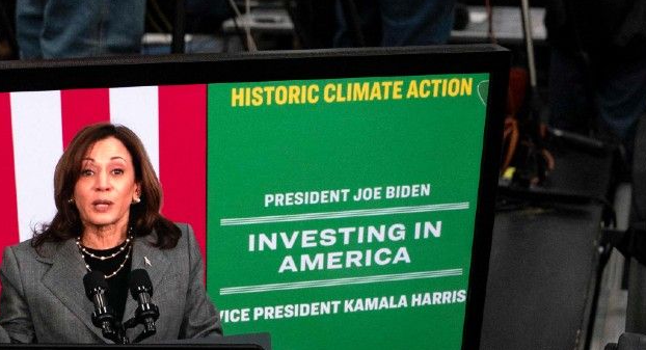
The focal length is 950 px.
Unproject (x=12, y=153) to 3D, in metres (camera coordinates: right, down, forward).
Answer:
(-0.33, -0.02, 0.97)

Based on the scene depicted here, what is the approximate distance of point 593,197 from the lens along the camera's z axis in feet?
8.41

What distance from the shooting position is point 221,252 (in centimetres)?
108

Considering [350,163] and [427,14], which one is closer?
[350,163]

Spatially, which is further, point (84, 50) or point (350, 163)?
point (84, 50)

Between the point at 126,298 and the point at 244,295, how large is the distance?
144mm

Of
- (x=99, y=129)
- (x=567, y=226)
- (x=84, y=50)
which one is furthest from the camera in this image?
(x=567, y=226)

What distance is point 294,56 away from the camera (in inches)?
40.0

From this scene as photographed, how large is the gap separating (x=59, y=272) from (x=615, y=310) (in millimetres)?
1920

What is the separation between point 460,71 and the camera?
3.55 feet

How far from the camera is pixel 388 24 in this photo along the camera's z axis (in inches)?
102

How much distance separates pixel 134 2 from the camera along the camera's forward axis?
5.70 feet

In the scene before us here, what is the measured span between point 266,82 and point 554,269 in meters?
1.26

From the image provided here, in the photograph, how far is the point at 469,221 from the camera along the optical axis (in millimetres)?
1160

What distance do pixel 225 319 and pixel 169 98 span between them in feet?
0.90

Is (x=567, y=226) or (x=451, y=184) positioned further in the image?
(x=567, y=226)

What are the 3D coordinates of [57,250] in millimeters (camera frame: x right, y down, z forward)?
(-294, 84, 1019)

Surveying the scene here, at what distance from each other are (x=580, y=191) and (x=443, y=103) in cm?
173

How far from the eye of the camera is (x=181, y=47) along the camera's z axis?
173 cm

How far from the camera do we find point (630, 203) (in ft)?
10.9

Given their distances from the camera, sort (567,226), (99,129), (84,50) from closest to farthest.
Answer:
(99,129)
(84,50)
(567,226)

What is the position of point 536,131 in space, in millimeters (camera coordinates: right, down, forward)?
(586, -121, 2791)

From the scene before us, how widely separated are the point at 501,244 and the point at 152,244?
1.34 metres
